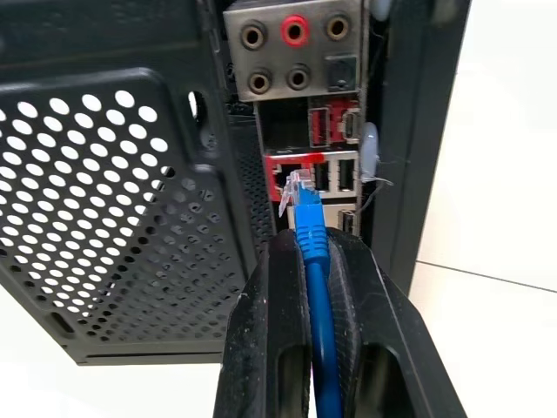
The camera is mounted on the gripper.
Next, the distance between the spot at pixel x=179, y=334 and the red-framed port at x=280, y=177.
4.3 in
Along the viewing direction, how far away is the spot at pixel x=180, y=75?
3.7 in
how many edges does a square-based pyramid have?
eight
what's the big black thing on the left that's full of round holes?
a perforated computer case panel
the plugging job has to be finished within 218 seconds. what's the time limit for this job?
218 seconds
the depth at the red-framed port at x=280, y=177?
4.5 in
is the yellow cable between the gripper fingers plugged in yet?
the cable between the fingers is actually blue, not yellow.
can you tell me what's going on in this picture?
a black gripper is holding a blue network cable up to the ports on the back of a computer with a black perforated case.
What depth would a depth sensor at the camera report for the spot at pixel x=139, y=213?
4.9 in
